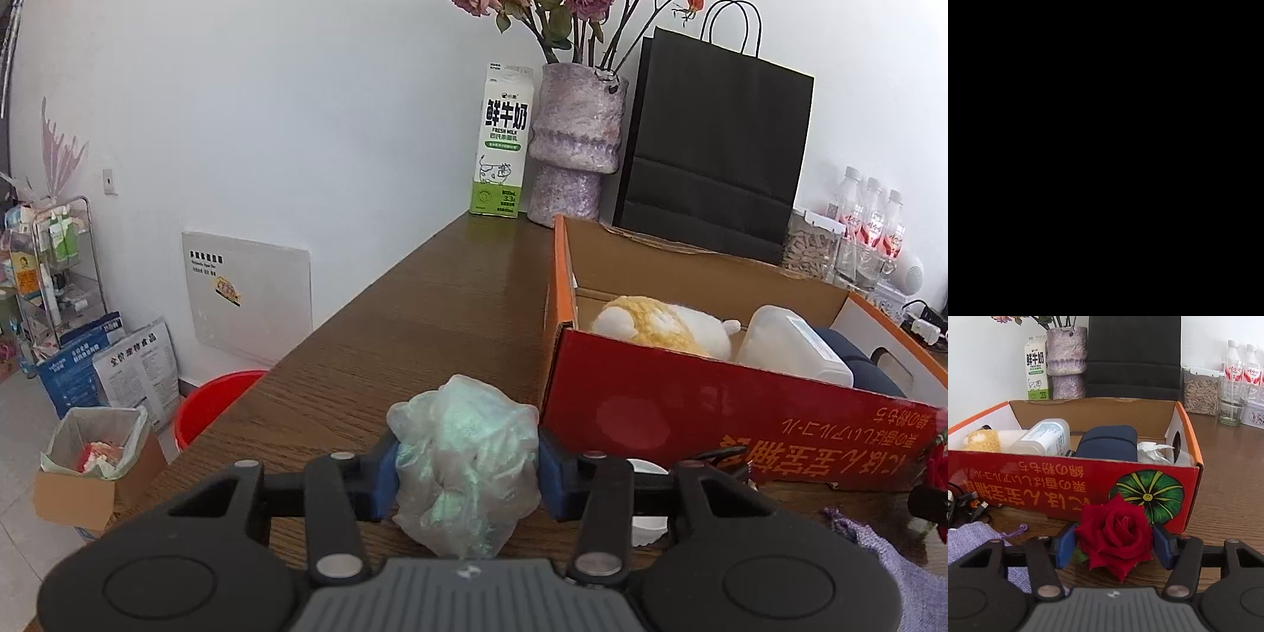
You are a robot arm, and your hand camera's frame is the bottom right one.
Input: Taking depth into account, what's the distance between the box at column 1043, row 482 and the lilac cloth pouch at column 952, row 545 in mm? Number only.
Output: 96
Input: Please determine how far apart the white plastic bottle at column 1043, row 441 and the red rose at column 1115, row 534 are. (Unit: mm) Number only.
Output: 140
Input: What's the 3D distance the navy pouch at column 1106, row 444 to the yellow plush toy at column 981, row 443 in mm? Number only.
Output: 173
Input: Quick check: width of the red rose at column 1115, row 534 in mm? Number only.
Output: 43
